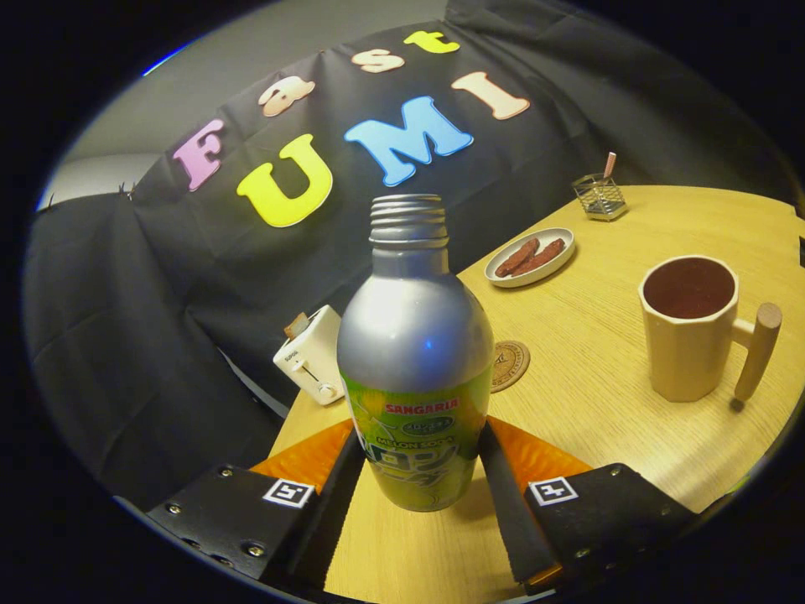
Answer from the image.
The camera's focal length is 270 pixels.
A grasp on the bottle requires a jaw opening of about 55 mm.
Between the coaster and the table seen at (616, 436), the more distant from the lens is the coaster.
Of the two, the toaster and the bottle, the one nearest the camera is the bottle.
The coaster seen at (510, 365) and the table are 167 mm apart.
